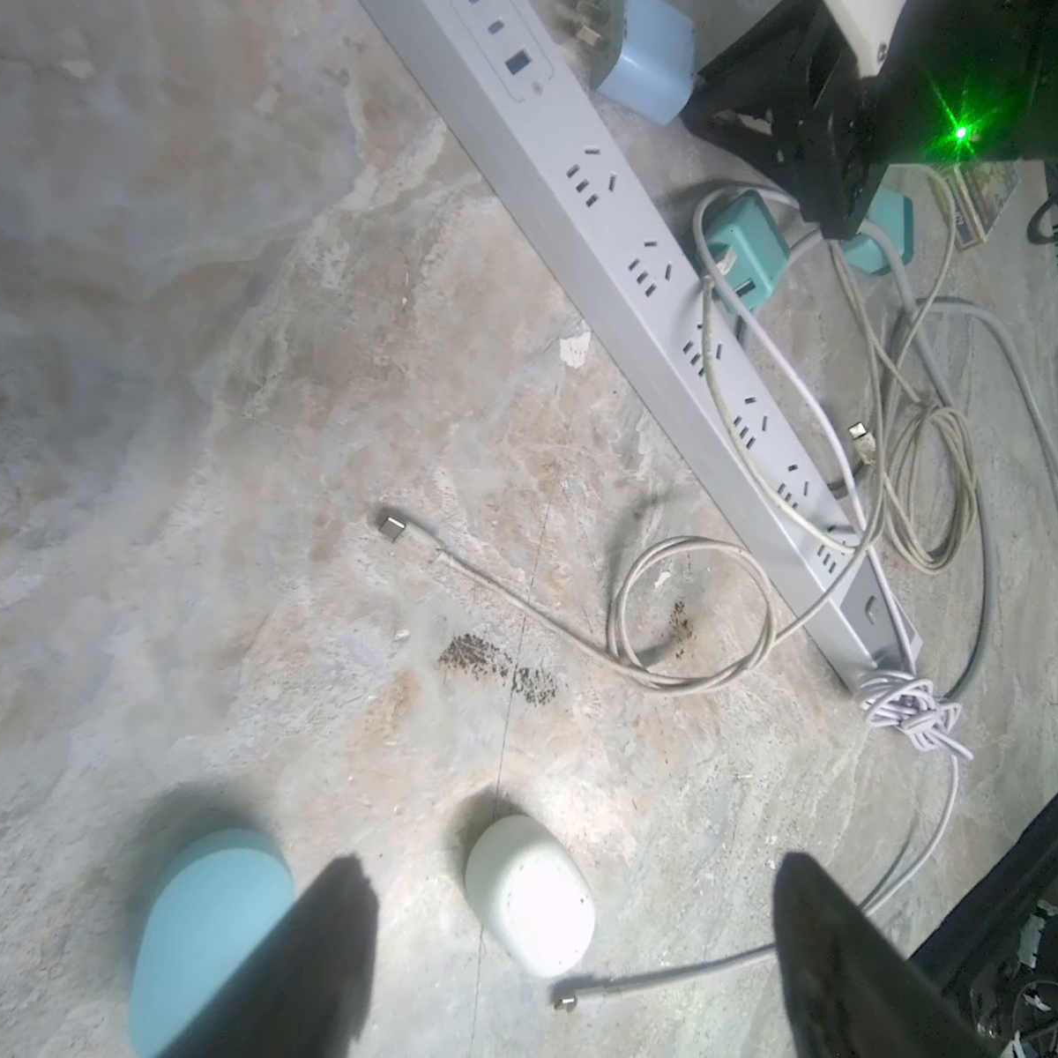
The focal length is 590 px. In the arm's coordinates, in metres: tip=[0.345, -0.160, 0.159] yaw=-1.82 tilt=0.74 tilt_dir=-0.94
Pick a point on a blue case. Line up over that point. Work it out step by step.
Blue case: pixel (212, 924)
Spot straight below the gripper: (366, 708)
Offset right in the picture ≈ -0.050 m
Offset up in the picture ≈ -0.055 m
Picture right, in the arm's axes = (cos(yaw), sin(yaw)) = (cos(-1.82), sin(-1.82)) = (-0.247, -0.969)
Picture up, in the arm's axes = (-sin(yaw), cos(yaw)) = (0.969, -0.247)
Move = offset right * picture right + offset up * picture up = -0.050 * (-0.247, -0.969) + (-0.055) * (0.969, -0.247) = (-0.041, 0.062) m
Goal = tip + move = (0.345, -0.160) + (-0.041, 0.062) = (0.304, -0.098) m
Length of the move = sqrt((-0.041)^2 + 0.062^2) = 0.074 m
Lined up before the move (within 0.02 m)? 0.074 >= 0.02, so no
